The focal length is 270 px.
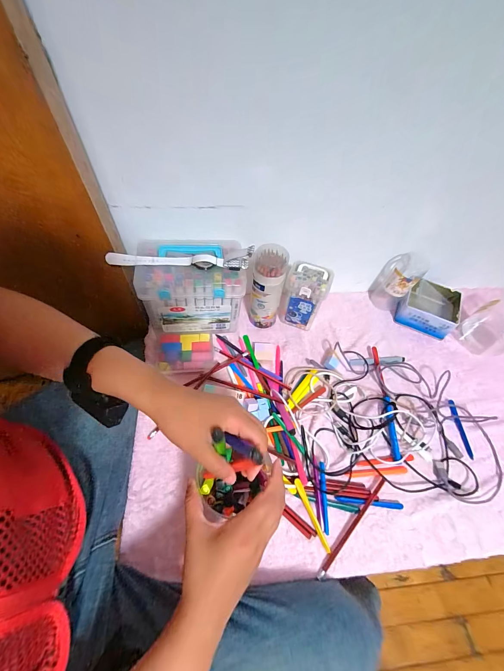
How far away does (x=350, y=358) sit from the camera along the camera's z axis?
59.6 centimetres

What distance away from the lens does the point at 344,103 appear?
0.286 m

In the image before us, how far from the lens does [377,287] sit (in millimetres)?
696

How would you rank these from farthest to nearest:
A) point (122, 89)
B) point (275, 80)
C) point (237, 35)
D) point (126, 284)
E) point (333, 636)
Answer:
point (126, 284), point (333, 636), point (122, 89), point (275, 80), point (237, 35)

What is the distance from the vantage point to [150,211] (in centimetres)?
49.0

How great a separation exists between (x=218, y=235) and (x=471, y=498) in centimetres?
65.9

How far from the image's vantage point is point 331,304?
678 millimetres

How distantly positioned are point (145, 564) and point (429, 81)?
71.7cm

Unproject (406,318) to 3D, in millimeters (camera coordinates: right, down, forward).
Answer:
(367, -41, 643)

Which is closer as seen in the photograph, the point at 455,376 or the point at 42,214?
the point at 42,214

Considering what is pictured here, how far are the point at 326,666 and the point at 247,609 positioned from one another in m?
0.101

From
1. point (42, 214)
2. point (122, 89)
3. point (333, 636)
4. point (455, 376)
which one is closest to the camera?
point (122, 89)

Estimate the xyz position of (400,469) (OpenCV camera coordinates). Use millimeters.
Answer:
(263, 237, 482)

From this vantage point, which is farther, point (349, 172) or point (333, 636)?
point (349, 172)

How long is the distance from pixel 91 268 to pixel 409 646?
46.33 inches

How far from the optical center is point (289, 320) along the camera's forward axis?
62.3cm

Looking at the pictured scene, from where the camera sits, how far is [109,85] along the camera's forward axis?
0.293 m

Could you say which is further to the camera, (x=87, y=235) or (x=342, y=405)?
(x=342, y=405)

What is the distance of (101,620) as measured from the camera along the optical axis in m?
0.316

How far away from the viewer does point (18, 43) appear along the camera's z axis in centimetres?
26.4

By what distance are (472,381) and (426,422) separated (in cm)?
16.8

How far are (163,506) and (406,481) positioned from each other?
413mm

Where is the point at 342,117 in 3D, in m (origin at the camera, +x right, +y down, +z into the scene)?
(0.103, -0.250, 0.311)
